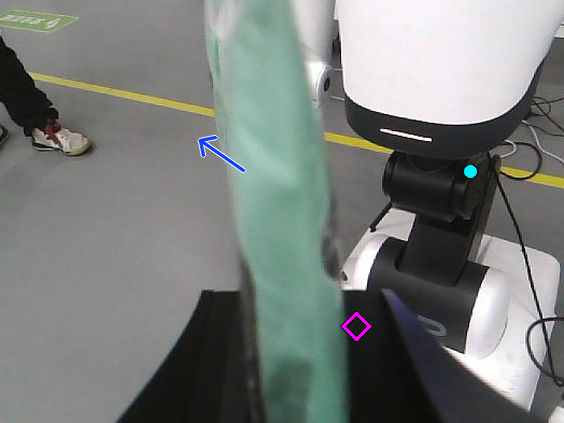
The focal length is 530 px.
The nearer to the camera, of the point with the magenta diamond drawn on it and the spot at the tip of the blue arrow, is the point with the magenta diamond drawn on it.
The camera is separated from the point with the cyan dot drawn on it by 84cm.
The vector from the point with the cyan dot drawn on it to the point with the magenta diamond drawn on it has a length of 80cm.
